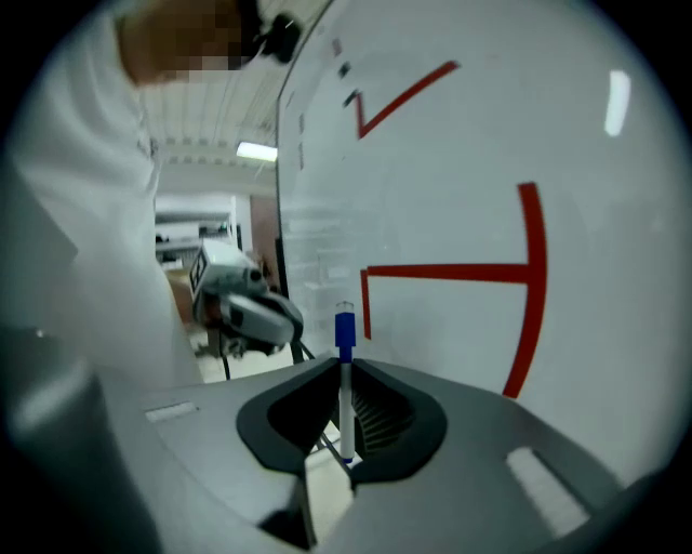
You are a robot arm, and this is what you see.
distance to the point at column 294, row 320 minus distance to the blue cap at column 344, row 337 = 1.8in
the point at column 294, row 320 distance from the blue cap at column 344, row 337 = 2.8in
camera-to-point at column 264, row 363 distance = 56.8in
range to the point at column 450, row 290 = 3.9in
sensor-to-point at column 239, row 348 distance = 7.9in
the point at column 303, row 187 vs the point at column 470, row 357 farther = The point at column 303, row 187
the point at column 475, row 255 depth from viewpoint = 3.2in
